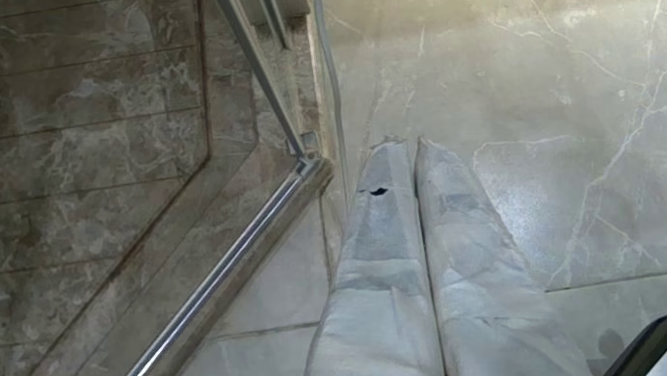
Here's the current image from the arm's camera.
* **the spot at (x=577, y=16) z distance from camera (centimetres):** 73.7
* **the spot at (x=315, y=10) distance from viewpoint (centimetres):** 76.1
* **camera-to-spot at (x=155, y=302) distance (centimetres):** 66.1
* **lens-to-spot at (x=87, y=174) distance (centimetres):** 71.1
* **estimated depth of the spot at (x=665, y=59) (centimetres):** 71.6
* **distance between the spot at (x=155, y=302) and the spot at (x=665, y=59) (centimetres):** 62.8
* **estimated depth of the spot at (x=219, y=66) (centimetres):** 74.0
